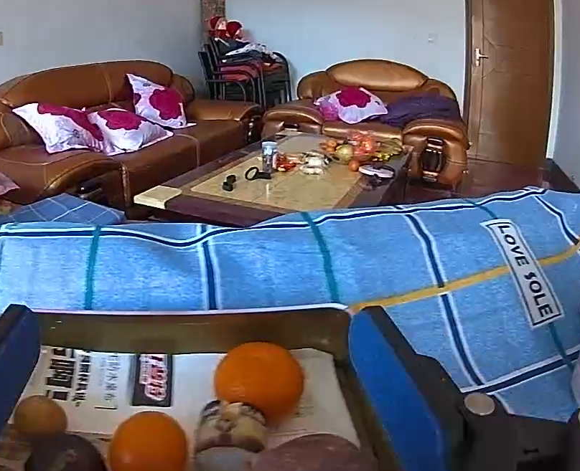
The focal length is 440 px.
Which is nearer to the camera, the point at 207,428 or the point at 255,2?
the point at 207,428

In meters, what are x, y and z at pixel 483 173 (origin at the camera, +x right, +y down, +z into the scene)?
(1.701, -0.480, 3.549)

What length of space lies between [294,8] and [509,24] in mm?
2107

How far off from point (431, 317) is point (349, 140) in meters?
1.869

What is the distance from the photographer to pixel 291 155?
6.331 feet

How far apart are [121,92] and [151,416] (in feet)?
9.723

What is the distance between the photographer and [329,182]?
1648mm

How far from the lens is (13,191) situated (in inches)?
60.30

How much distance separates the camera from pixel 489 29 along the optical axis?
3.482m

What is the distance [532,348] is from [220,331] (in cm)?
21.4

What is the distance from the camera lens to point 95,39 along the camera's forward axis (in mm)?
2778

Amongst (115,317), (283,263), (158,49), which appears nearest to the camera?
(115,317)

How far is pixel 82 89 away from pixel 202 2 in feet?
7.198

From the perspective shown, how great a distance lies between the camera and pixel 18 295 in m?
0.245

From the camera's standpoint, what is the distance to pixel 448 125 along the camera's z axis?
294.7 centimetres

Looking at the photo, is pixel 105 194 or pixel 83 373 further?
pixel 105 194

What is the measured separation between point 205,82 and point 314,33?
1163 mm

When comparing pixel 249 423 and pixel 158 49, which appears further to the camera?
pixel 158 49

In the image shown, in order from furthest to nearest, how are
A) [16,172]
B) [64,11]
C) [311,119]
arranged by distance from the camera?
[311,119], [64,11], [16,172]

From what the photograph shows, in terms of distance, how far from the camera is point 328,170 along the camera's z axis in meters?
1.783

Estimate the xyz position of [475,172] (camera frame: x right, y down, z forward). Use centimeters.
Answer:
(163.5, -49.6, 357.7)

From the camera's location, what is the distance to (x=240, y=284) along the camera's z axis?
280 millimetres

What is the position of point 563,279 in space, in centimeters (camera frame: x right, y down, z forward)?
(22.3, 4.0, 30.6)
